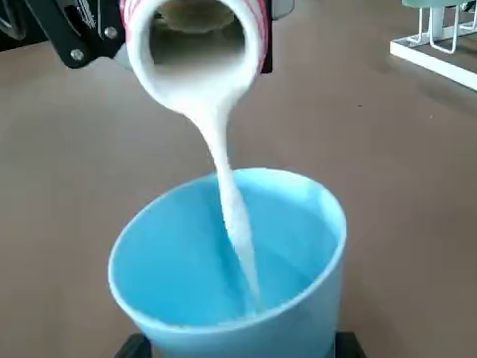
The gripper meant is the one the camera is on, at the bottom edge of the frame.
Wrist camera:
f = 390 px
[request] gripper to the blue ceramic cup near x=235, y=305 move?? left right up down fwd back
(Unit: inches)
[reply] 0.2 inches left, 0.3 inches up, 0.9 inches forward
